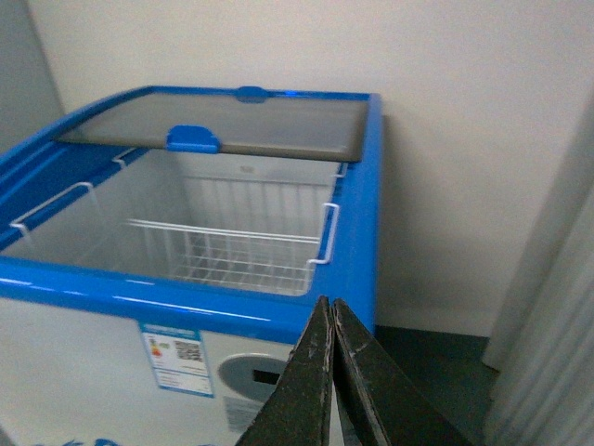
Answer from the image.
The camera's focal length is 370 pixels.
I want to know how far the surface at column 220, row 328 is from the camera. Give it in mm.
Approximately 328 mm.
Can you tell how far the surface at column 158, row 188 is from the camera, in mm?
800 mm.
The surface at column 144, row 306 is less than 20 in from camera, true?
Yes
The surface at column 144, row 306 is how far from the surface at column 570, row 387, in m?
Roughly 0.774 m in a straight line.
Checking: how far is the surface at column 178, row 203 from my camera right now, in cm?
Roughly 88.3 cm from the viewpoint.
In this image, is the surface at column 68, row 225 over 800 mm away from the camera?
No
